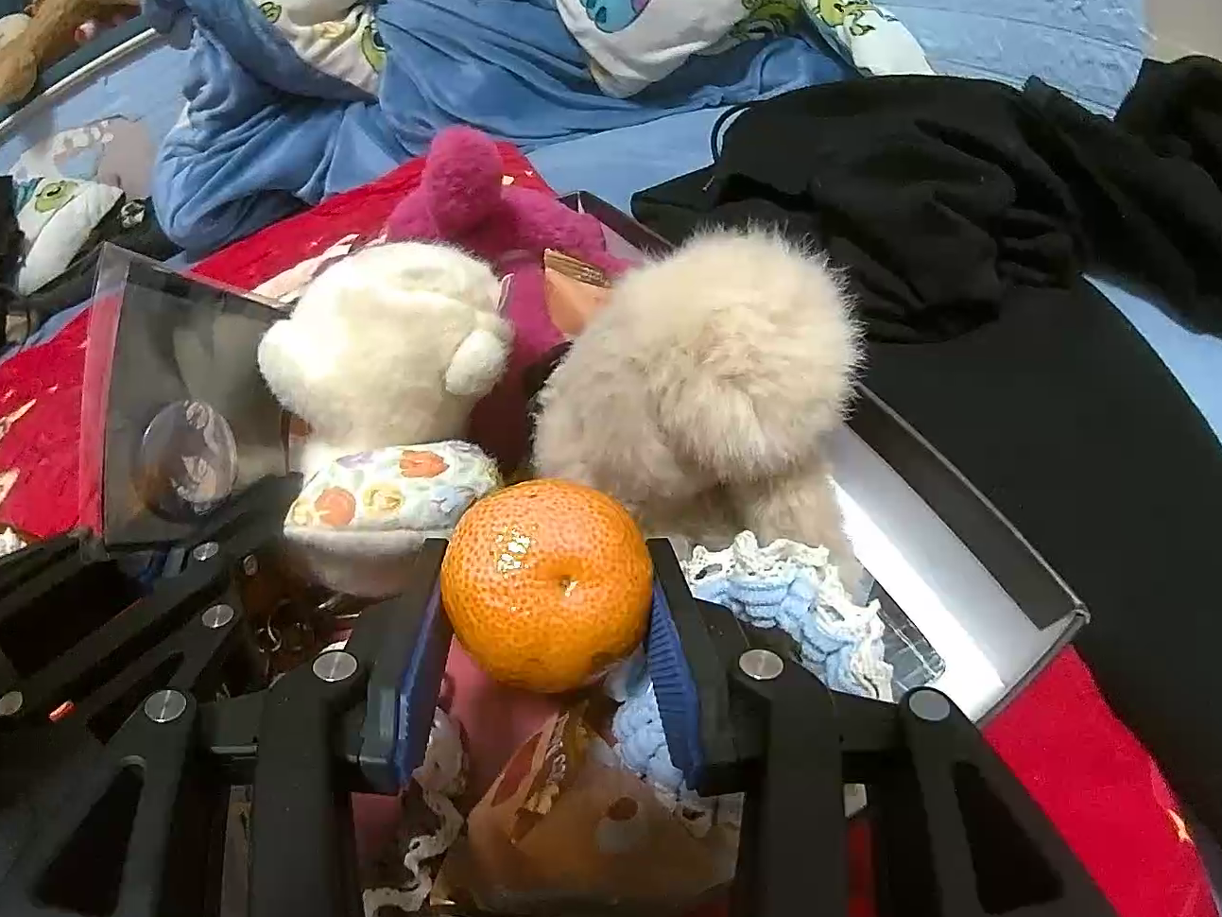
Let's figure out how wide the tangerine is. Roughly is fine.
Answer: Around 4 cm
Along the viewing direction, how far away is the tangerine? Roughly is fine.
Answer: Around 9 cm
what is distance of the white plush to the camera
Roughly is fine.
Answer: Around 14 cm
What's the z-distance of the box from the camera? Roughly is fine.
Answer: Around 11 cm
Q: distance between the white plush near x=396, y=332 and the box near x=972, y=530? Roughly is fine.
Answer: Around 15 cm
